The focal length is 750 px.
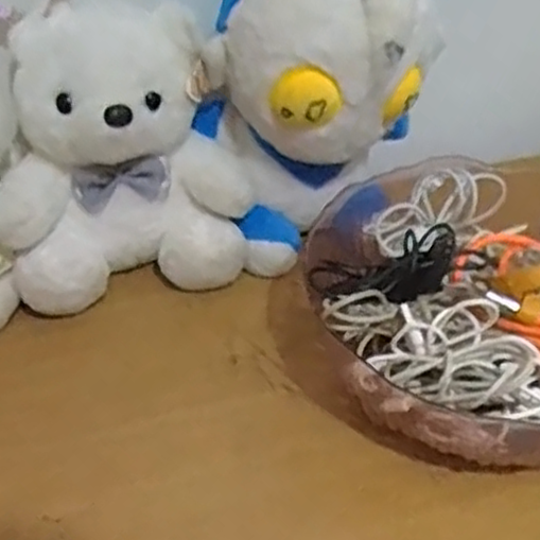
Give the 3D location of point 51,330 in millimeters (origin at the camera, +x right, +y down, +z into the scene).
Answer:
(-162, 45, 548)

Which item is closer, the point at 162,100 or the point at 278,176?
the point at 162,100

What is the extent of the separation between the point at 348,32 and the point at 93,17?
0.539 feet

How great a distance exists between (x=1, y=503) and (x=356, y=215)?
1.077 ft

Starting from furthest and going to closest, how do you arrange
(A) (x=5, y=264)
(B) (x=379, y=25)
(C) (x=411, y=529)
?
(A) (x=5, y=264) > (B) (x=379, y=25) > (C) (x=411, y=529)

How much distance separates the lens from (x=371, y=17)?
0.48 meters

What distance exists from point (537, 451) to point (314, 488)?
132 mm

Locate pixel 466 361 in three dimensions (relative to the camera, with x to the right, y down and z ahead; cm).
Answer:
(11.4, 5.3, 43.5)

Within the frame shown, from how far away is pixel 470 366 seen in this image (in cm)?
43.8

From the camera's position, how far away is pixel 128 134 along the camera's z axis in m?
0.49

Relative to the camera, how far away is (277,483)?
17.92 inches

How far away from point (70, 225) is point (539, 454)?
13.53 inches

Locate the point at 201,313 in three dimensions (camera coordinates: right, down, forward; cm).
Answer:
(-5.2, 3.3, 56.5)

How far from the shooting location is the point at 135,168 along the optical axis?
1.711 ft

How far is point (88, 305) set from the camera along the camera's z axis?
0.55 metres

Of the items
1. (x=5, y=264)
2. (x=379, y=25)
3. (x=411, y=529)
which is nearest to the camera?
(x=411, y=529)

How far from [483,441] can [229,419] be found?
163 millimetres

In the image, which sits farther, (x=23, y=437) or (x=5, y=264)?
(x=5, y=264)

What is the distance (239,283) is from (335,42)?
20.0 cm

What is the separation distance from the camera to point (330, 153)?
53.4cm

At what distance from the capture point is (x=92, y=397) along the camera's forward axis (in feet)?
1.63

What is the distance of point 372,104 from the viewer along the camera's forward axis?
50.3 cm

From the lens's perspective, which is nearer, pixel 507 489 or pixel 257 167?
pixel 507 489
